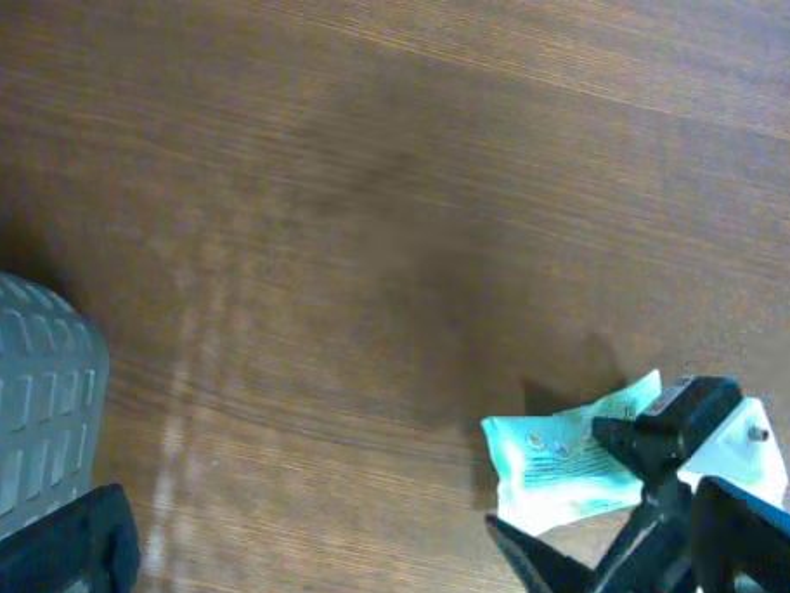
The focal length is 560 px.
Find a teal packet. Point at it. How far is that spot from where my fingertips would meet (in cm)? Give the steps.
Where the fingertips would meet: at (410, 512), depth ≈ 9.5 cm
Teal packet: at (565, 484), depth ≈ 33.8 cm
Forward = object depth - fingertip depth = 33.8 - 9.5 = 24.3 cm
Right of the fingertips ≈ 9.1 cm
Down from the fingertips ≈ 6.9 cm
Distance = sqrt(forward^2 + right^2 + down^2) = sqrt(24.3^2 + 9.1^2 + 6.9^2) = 26.8 cm
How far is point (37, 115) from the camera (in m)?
0.372
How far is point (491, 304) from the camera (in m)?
0.382
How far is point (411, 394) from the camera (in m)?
0.375
